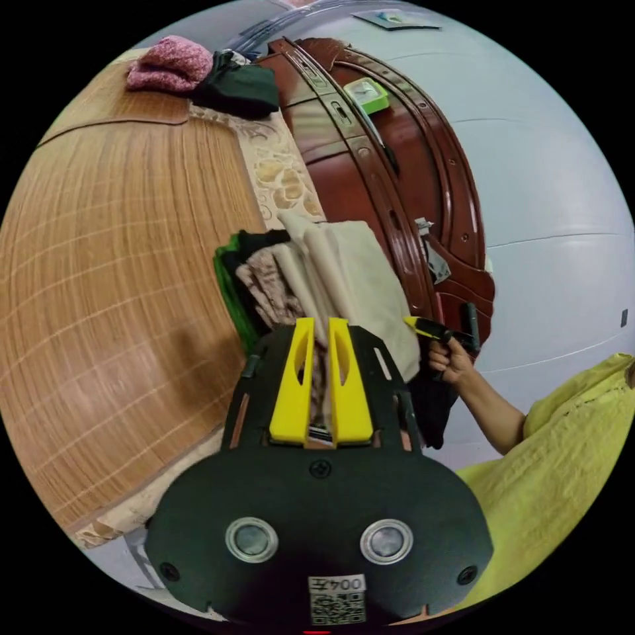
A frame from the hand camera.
- I'm trying to figure out if the spot at pixel <343, 413> or the spot at pixel <341, 488> is closer to the camera. Which?
- the spot at pixel <341, 488>
- What depth does the camera see the spot at pixel <303, 462> at? [cm]
- 4.7 centimeters
- The spot at pixel <343, 413> to the spot at pixel <303, 462>, how far? [cm]
- 2.6 centimeters
- Estimate the distance from the camera to the spot at pixel <264, 411>. [cm]
- 6.7 centimeters
- Camera-to-spot at pixel <407, 458> range? [cm]
- 4.7 centimeters
- Checking: how far is the spot at pixel <250, 424> from my camera right now? [cm]
- 6.3 centimeters
